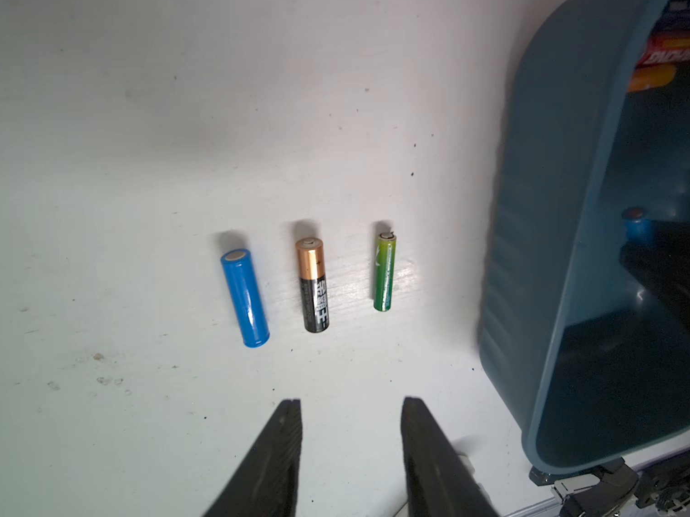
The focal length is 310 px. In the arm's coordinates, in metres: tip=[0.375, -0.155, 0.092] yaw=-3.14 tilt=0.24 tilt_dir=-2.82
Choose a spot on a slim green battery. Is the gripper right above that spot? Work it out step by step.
Slim green battery: at (383, 274)
Spot straight below the gripper: (325, 293)
Offset right in the image: about 0.032 m
Offset up in the image: about 0.004 m
Image right, in the arm's axes = (cos(yaw), sin(yaw)) = (cos(-3.14), sin(-3.14)) = (-1.000, -0.002)
Image up, in the arm's axes = (-sin(yaw), cos(yaw)) = (0.002, -1.000)
Move = offset right * image right + offset up * image up = 0.032 * (-1.000, -0.002) + 0.004 * (0.002, -1.000) = (-0.032, -0.004) m
Goal = tip + move = (0.375, -0.155) + (-0.032, -0.004) = (0.343, -0.159) m
Distance to move = sqrt((-0.032)^2 + (-0.004)^2) = 0.032 m
Lined up (within 0.02 m)? 0.032 >= 0.02, so no
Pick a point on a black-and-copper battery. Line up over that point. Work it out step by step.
Black-and-copper battery: at (314, 285)
Spot straight below the gripper: (325, 293)
Offset right in the image: about -0.005 m
Offset up in the image: about 0.005 m
Image right, in the arm's axes = (cos(yaw), sin(yaw)) = (cos(-3.14), sin(-3.14)) = (-1.000, -0.002)
Image up, in the arm's axes = (-sin(yaw), cos(yaw)) = (0.002, -1.000)
Move = offset right * image right + offset up * image up = -0.005 * (-1.000, -0.002) + 0.005 * (0.002, -1.000) = (0.005, -0.005) m
Goal = tip + move = (0.375, -0.155) + (0.005, -0.005) = (0.380, -0.160) m
Distance to move = sqrt(0.005^2 + (-0.005)^2) = 0.007 m
Lined up to begin with (within 0.02 m)? 0.007 < 0.02, so yes
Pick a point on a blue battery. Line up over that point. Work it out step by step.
Blue battery: at (244, 297)
Spot straight below the gripper: (325, 293)
Offset right in the image: about -0.039 m
Offset up in the image: about 0.003 m
Image right, in the arm's axes = (cos(yaw), sin(yaw)) = (cos(-3.14), sin(-3.14)) = (-1.000, -0.002)
Image up, in the arm's axes = (-sin(yaw), cos(yaw)) = (0.002, -1.000)
Move = offset right * image right + offset up * image up = -0.039 * (-1.000, -0.002) + 0.003 * (0.002, -1.000) = (0.039, -0.003) m
Goal = tip + move = (0.375, -0.155) + (0.039, -0.003) = (0.414, -0.158) m
Distance to move = sqrt(0.039^2 + (-0.003)^2) = 0.039 m
Lined up to begin with (within 0.02 m)? 0.039 >= 0.02, so no
